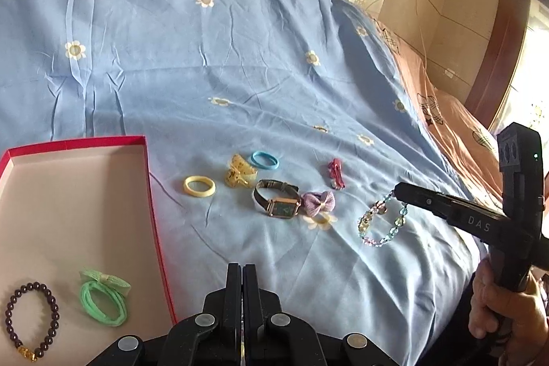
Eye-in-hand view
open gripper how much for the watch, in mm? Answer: ~57 mm.
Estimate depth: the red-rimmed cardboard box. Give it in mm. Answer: ~226 mm.
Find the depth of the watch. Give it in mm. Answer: ~285 mm.
